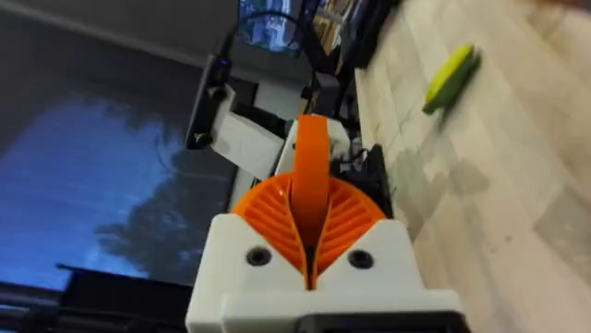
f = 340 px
- the surface at column 555, row 152 camera depth: 27cm
- the surface at column 96, row 279 camera depth: 161cm
- the surface at column 147, row 35 camera depth: 279cm
- the surface at column 386, row 146 camera depth: 59cm
- the surface at column 522, row 221 camera depth: 29cm
- the surface at column 175, row 48 camera depth: 286cm
- estimated depth of the surface at column 86, row 43: 272cm
- range the surface at column 522, row 221 to the surface at column 175, row 48: 302cm
